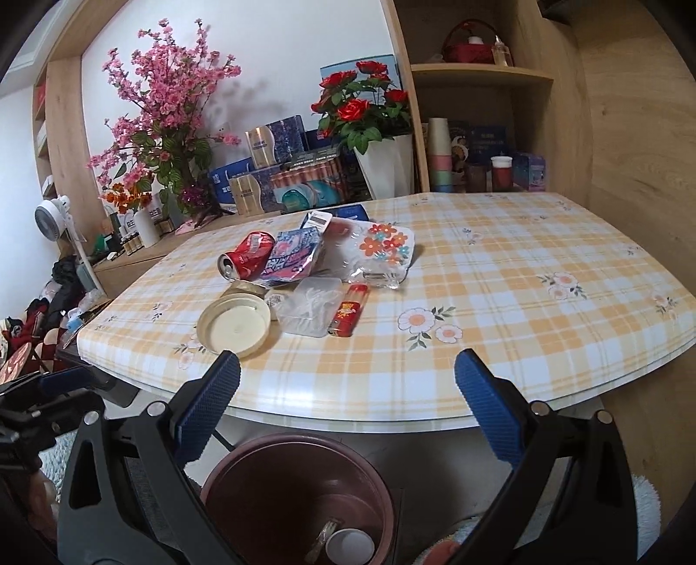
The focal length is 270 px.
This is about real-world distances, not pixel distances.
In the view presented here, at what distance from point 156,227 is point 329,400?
1443mm

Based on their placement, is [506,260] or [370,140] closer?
[506,260]

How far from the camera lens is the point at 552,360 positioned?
0.590 ft

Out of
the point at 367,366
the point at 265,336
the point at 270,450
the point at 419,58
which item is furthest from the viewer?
the point at 419,58

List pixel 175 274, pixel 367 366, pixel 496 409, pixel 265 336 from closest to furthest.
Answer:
pixel 496 409, pixel 367 366, pixel 265 336, pixel 175 274

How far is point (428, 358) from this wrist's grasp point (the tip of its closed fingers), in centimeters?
12.0

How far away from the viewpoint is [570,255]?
0.994 ft

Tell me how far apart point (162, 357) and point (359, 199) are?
0.70 metres

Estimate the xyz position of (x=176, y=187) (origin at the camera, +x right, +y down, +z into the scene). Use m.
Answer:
(-0.806, -0.428, 1.011)

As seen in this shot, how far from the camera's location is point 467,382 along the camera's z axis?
0.10 m

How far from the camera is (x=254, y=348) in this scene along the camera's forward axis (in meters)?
0.27

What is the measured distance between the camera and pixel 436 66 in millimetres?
471

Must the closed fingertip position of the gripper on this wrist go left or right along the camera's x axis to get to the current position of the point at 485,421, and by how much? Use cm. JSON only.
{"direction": "right", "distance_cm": 4.7}

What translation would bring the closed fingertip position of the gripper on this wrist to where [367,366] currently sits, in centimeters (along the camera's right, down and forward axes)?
(1.5, 4.1, 9.8)

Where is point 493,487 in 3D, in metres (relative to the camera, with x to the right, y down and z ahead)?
(0.332, 0.478, 0.403)

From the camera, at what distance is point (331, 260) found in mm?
377

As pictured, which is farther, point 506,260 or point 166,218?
point 166,218

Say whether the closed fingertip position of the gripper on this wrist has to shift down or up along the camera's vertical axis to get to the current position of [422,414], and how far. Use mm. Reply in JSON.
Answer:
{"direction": "down", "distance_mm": 72}

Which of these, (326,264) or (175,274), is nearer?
(326,264)

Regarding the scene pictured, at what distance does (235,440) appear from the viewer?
2.123 ft

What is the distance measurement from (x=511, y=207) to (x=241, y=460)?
701 mm

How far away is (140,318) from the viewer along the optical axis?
1.254 ft

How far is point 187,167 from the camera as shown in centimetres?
99.9

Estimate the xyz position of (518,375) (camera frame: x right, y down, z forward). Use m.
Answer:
(0.142, 0.081, 0.182)

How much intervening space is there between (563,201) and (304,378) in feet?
2.33

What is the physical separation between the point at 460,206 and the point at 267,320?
478mm

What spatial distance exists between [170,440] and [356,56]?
1139 mm
